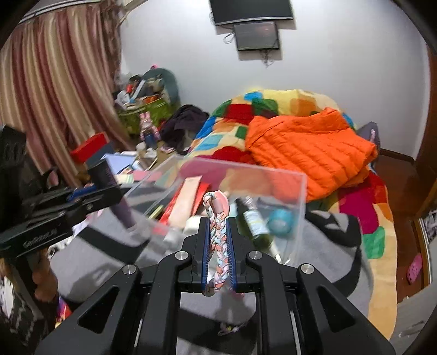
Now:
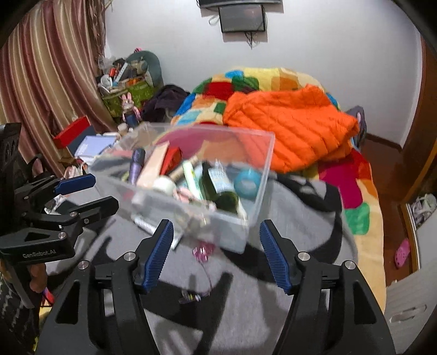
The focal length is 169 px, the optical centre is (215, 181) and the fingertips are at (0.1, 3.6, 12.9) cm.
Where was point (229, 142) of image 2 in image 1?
[257, 176]
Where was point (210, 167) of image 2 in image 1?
[245, 207]
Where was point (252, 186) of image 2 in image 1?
[284, 224]
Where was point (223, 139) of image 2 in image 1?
[251, 173]
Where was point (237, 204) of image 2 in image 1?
[271, 244]
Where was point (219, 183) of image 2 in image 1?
[257, 227]
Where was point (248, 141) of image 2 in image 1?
[277, 177]
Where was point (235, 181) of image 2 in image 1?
[268, 221]
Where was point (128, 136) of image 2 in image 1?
[159, 168]
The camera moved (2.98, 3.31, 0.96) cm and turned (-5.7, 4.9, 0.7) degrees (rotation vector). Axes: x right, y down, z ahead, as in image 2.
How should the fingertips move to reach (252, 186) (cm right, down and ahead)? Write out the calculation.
In image 1: (284, 224)
Lens distortion: too large to triangulate
Depth by eye ≈ 22.0 cm
Right of the camera ≈ 5.0 cm
Down from the camera ≈ 0.6 cm
From the fingertips = (right, down, depth) - fingertips = (5.0, 0.6, 22.0) - (0.1, 3.6, 12.9) = (4.9, -3.0, 9.1) cm
Is that point where the fingertips would close? no
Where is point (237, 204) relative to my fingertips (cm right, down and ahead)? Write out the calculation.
In image 1: (271, 244)
Lens distortion: too large to triangulate
Depth by eye ≈ 21.4 cm
Right of the camera = (x - centre x) × depth / focal length = (237 - 215) × 21.4 / 169 = 2.8 cm
Down from the camera = (y - centre y) × depth / focal length = (204 - 181) × 21.4 / 169 = 2.9 cm
From the fingertips = (right, down, depth) - fingertips = (2.8, 2.9, 21.4) - (0.1, 3.6, 12.9) = (2.7, -0.7, 8.5) cm
Is that point where the fingertips would close? no
